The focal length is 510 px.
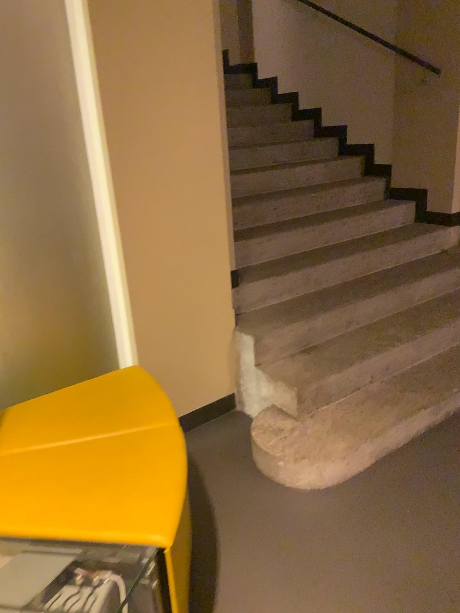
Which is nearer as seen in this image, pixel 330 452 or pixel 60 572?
pixel 60 572

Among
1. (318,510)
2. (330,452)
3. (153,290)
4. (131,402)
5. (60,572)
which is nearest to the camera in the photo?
(60,572)

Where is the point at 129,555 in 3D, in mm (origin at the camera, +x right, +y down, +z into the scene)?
(-251, 644, 1283)

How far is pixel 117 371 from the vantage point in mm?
2094

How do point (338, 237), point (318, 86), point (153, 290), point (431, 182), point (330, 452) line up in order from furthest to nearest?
point (318, 86)
point (431, 182)
point (338, 237)
point (153, 290)
point (330, 452)

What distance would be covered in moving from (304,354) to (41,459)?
4.59 feet

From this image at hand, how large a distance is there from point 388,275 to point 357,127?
1.64 metres

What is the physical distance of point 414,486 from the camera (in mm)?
2045

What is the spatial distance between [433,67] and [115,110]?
8.34 feet

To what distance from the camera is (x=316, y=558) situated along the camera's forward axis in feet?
5.73

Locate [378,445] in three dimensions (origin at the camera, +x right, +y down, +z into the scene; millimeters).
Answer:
(639, 622, 2176)

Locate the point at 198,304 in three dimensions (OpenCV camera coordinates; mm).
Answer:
(-143, 21, 2420)

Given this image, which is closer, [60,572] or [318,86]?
[60,572]

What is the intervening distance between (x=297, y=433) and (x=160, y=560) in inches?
42.3

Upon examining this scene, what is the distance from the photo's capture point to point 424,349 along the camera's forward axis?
271 cm

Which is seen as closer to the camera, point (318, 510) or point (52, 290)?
point (318, 510)

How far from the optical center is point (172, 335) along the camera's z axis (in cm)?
237

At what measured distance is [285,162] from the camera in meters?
3.99

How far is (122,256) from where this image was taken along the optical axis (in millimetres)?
2133

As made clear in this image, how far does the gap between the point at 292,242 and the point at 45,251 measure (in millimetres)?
1648

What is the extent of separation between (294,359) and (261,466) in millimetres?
574

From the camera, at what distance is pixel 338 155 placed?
14.0 feet

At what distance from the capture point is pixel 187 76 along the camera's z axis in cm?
211
